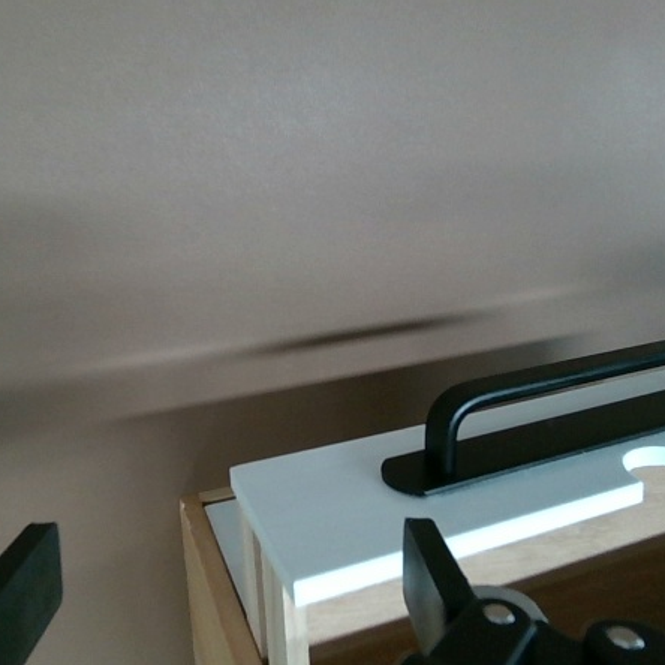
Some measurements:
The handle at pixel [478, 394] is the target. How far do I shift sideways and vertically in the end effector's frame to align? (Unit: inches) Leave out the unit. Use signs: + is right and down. (3.8, -0.9)
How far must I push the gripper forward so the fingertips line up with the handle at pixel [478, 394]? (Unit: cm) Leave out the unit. 7.6
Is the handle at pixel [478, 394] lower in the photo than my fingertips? no
